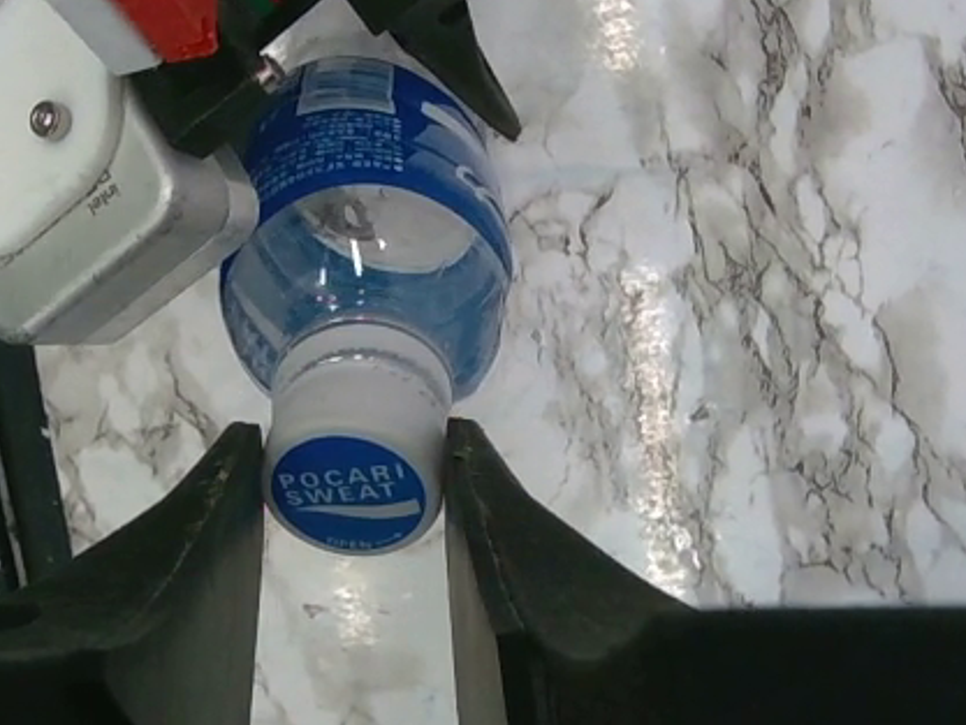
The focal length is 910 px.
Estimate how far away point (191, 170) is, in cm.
13.0
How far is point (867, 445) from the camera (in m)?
0.34
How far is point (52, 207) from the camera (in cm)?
12.9
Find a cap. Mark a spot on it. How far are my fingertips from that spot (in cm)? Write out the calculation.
Where the fingertips would meet: at (358, 442), depth ≈ 14.9 cm
Cap: at (360, 392), depth ≈ 13.7 cm
Forward = object depth - fingertip depth = 13.7 - 14.9 = -1.2 cm
Right of the fingertips ≈ 0.1 cm
Down from the fingertips ≈ -0.9 cm
Distance = √(forward² + right² + down²) = √((-1.2)² + 0.1² + (-0.9)²) = 1.5 cm
